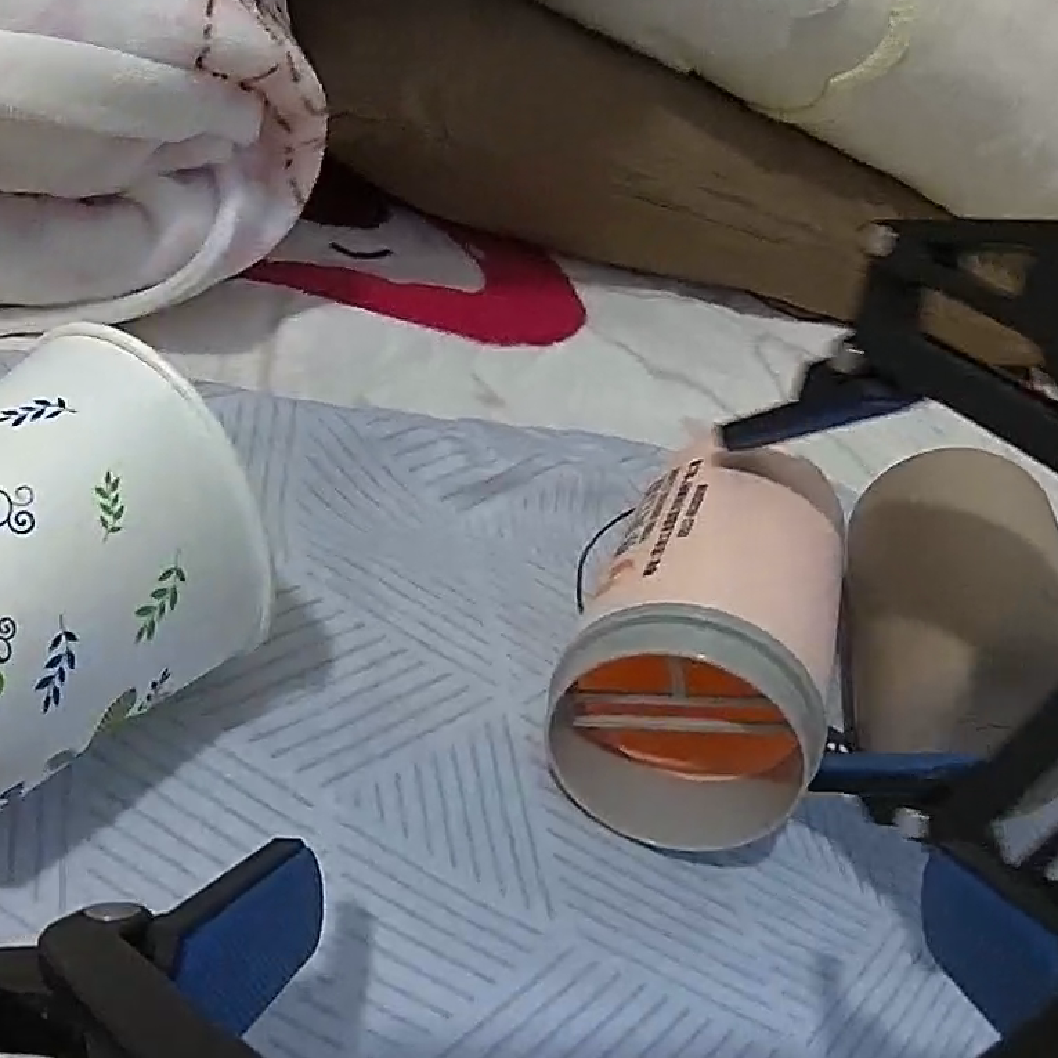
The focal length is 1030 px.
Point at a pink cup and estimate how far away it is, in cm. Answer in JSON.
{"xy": [718, 616], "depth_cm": 21.4}
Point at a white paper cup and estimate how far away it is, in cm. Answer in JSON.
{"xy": [26, 588], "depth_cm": 14.0}
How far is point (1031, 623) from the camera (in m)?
0.27
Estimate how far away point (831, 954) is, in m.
0.25
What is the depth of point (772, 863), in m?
0.26
